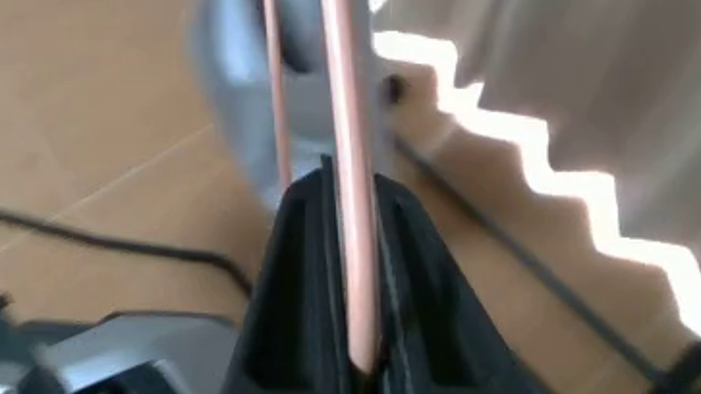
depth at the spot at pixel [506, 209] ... 45 in
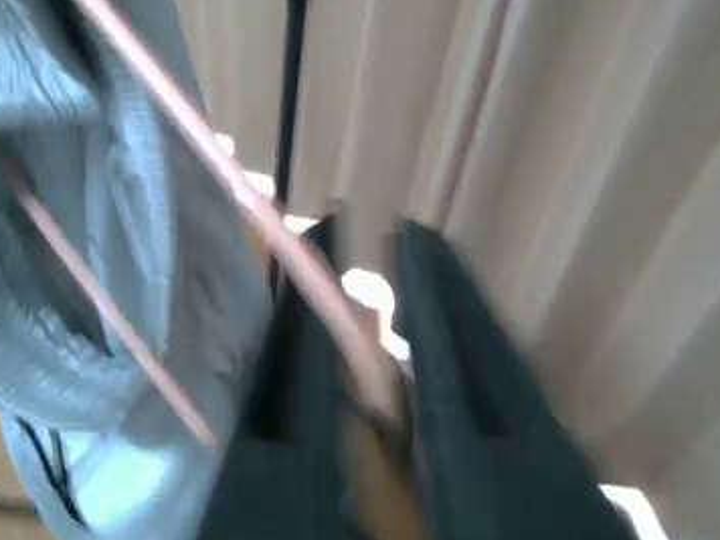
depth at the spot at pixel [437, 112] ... 38 in
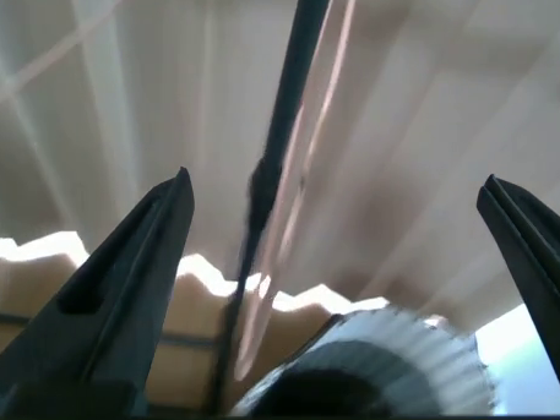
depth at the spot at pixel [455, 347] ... 28 in
